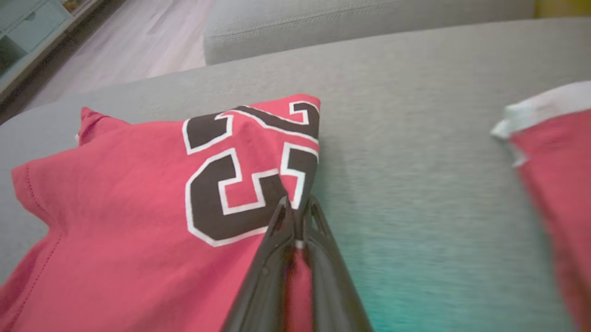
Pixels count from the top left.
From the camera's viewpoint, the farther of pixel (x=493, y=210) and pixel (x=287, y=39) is pixel (x=287, y=39).
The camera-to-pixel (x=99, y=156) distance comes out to 14.0 cm.
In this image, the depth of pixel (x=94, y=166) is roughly 13.9 cm.
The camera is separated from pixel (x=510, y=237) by 10.6 cm.
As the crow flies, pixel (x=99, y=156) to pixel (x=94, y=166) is 0.7 cm.
